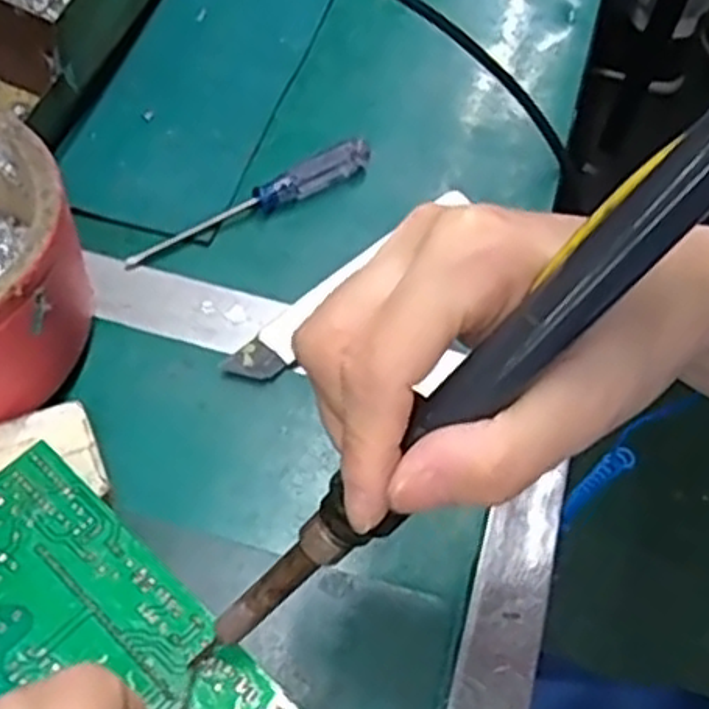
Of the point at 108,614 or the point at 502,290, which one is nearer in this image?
the point at 502,290

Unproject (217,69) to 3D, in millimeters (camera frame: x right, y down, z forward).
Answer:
(-67, -138, 448)

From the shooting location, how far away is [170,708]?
9.58 inches

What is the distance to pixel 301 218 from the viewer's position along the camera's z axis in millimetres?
400

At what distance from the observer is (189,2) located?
47.5 cm

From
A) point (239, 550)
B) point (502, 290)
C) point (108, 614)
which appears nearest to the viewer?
point (502, 290)

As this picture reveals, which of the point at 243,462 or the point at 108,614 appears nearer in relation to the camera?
the point at 108,614

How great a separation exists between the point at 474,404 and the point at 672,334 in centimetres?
4.9

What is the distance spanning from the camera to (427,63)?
17.78 inches

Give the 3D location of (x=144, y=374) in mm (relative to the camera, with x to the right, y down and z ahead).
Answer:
(-81, 8, 346)

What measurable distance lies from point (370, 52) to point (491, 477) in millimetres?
321

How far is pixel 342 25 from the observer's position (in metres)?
0.468

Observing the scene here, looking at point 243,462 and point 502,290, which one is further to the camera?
point 243,462

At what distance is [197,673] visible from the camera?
0.818ft

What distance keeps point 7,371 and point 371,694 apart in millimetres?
159

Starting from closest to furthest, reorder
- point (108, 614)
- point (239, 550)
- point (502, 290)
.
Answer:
point (502, 290), point (108, 614), point (239, 550)

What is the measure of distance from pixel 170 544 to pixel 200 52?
0.257 m

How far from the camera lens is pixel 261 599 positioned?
0.234 meters

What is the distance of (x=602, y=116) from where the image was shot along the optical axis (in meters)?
1.510

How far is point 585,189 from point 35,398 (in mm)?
1228

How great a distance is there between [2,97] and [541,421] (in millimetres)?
302

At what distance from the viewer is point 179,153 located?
0.410 meters

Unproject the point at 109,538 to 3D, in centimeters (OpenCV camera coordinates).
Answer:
(-7.4, 5.6, 27.0)
